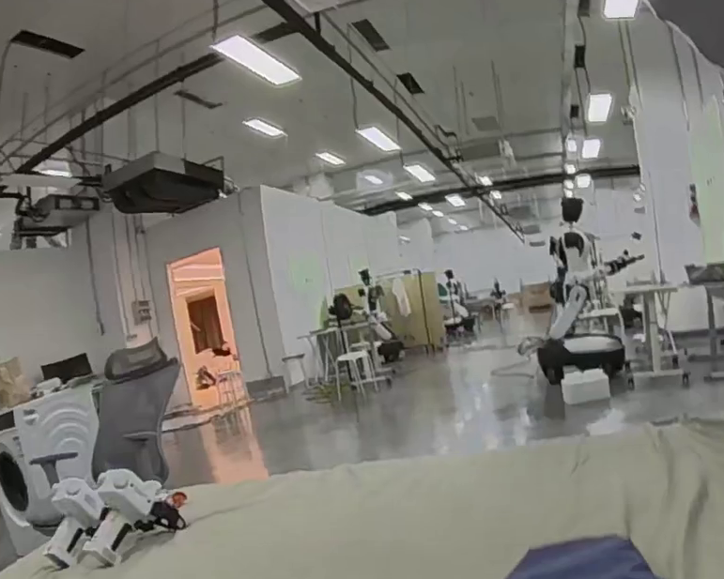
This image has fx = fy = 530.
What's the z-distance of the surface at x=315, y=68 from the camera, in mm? 7271 mm
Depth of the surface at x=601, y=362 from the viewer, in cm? 381.8 cm
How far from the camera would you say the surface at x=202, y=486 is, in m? 1.440 m
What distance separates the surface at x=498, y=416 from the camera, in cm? 355.5 cm
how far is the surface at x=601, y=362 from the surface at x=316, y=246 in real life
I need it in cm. 538.1 cm
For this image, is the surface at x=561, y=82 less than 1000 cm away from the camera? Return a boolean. True
